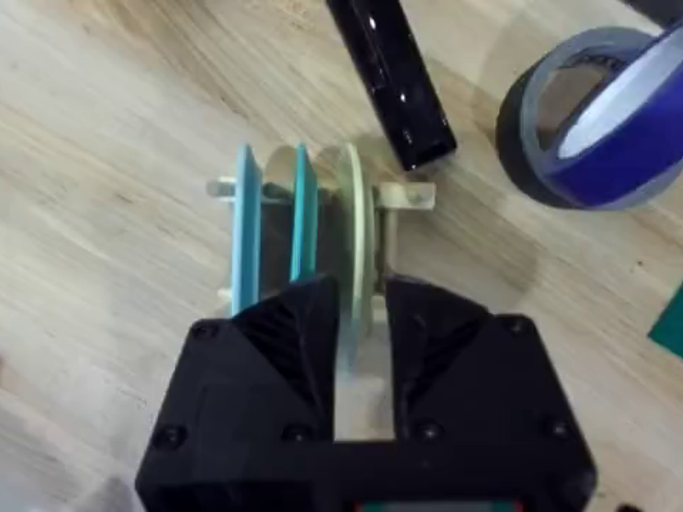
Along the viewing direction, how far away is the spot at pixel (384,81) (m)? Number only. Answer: 0.273
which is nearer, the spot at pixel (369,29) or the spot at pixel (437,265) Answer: spot at pixel (369,29)
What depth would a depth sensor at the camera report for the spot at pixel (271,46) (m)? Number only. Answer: 0.310
